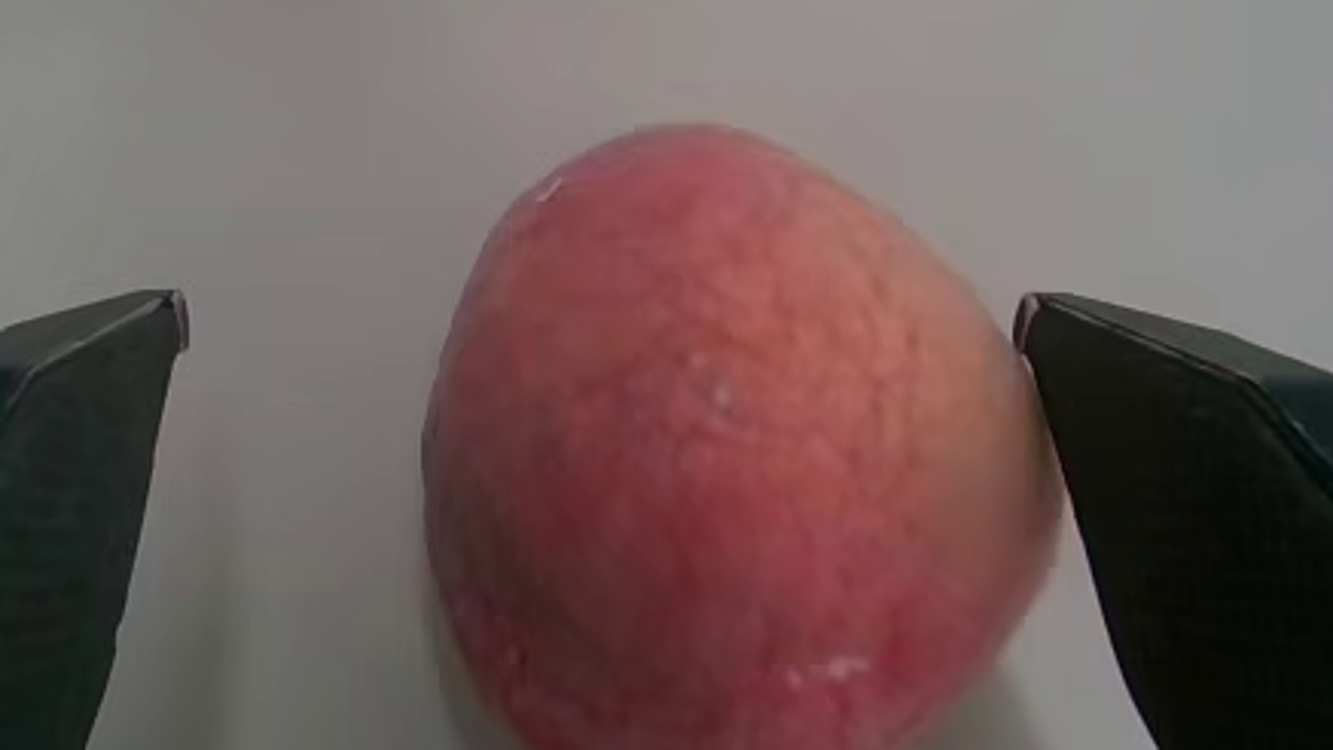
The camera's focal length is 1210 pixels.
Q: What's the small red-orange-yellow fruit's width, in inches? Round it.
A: 2
